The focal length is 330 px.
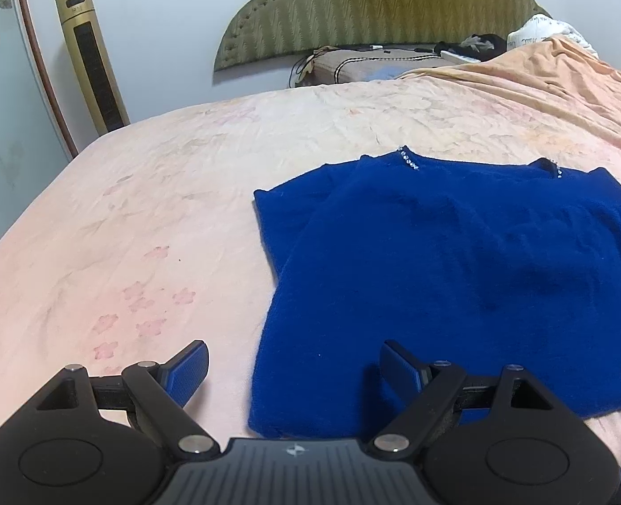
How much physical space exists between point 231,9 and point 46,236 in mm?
1185

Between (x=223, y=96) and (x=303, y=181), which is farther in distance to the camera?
(x=223, y=96)

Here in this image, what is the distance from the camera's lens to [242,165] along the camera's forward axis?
36.7 centimetres

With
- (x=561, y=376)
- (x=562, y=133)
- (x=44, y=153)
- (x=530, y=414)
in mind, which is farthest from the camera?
(x=44, y=153)

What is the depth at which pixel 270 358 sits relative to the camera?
16.1 centimetres

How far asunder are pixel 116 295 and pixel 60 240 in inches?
6.45

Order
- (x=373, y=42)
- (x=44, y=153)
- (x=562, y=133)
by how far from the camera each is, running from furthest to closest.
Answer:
(x=373, y=42), (x=44, y=153), (x=562, y=133)

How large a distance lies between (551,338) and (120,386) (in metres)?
0.219

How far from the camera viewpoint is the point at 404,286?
199 mm

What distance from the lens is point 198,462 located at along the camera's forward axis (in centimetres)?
5.3

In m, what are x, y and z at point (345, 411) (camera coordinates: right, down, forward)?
(0.017, 0.075, 0.145)

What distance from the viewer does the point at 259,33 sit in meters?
1.106

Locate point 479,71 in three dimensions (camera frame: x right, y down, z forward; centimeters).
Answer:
(37.1, -39.6, 58.0)

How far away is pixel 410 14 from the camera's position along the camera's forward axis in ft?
3.829

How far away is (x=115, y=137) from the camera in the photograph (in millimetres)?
572

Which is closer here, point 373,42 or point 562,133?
point 562,133

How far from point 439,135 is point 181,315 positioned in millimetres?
362

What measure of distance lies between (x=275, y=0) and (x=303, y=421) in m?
1.403

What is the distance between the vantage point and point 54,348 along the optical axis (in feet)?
0.634

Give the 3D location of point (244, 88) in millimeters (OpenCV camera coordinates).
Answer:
(-271, -692, 1265)

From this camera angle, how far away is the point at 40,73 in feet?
2.906

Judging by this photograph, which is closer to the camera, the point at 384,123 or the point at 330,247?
the point at 330,247

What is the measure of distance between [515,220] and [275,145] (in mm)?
287
